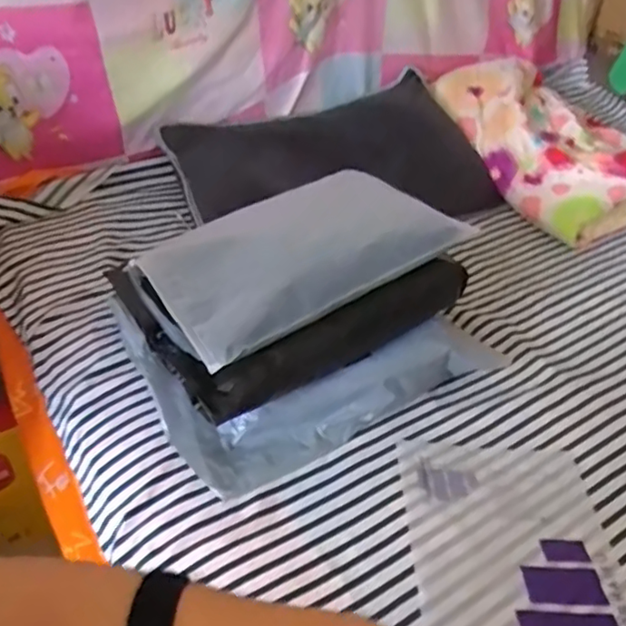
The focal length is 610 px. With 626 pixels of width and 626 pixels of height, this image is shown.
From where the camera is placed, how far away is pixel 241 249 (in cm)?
76.2

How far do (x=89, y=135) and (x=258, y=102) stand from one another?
0.34m

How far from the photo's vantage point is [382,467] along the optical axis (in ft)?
2.45

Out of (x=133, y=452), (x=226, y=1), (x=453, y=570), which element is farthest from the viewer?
(x=226, y=1)

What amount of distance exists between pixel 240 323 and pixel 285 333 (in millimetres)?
51

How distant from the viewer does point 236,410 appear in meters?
0.68

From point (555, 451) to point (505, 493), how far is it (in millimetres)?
109

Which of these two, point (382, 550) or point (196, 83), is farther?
point (196, 83)

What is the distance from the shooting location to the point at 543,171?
3.846 ft

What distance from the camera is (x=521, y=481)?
0.76 meters

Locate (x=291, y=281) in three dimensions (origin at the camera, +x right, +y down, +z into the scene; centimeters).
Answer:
(-2.5, -3.7, 71.7)

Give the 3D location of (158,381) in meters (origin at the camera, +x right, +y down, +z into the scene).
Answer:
(-0.196, 0.087, 0.775)

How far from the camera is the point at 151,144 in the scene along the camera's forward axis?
1.16 m

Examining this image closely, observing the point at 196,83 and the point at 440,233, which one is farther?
the point at 196,83

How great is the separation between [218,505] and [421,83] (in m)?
1.05

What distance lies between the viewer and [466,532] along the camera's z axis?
68.6cm

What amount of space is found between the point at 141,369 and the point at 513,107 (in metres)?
0.94

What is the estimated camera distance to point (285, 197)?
880mm

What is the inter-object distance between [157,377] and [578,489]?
539 millimetres

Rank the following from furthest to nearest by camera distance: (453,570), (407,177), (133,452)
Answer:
1. (407,177)
2. (133,452)
3. (453,570)

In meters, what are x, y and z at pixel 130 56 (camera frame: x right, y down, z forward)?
(-0.309, -0.433, 1.037)

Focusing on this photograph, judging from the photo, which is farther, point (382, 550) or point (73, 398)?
point (73, 398)

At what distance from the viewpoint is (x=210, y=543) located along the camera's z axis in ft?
2.14
